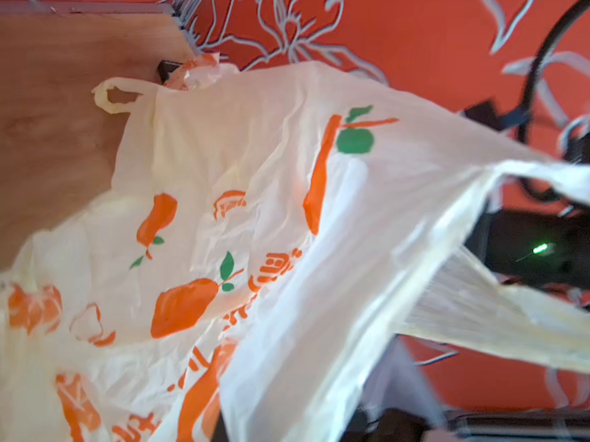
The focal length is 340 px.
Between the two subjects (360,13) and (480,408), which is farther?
(480,408)

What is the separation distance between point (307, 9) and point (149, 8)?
30.0cm

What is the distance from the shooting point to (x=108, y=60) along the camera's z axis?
0.488 meters

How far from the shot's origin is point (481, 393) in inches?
29.68

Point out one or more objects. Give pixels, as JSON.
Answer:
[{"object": "bag", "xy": [225, 235]}]

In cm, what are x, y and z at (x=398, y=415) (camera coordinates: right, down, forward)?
(13.9, 25.7, 51.2)

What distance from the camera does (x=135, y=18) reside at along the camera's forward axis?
1.845ft

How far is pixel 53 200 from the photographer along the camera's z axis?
14.15 inches

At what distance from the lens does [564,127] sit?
1.719 feet

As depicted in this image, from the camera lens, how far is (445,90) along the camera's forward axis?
56.6cm

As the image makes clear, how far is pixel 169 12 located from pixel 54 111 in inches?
14.84

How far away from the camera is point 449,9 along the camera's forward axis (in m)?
0.523

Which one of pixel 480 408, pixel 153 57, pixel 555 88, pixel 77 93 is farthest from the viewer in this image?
pixel 480 408

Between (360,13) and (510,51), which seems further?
(360,13)

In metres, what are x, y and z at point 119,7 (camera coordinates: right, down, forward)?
(-0.313, -0.356, 0.554)

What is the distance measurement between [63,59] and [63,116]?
0.093 meters

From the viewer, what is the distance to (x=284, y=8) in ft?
2.029

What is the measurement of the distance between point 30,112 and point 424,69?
567mm
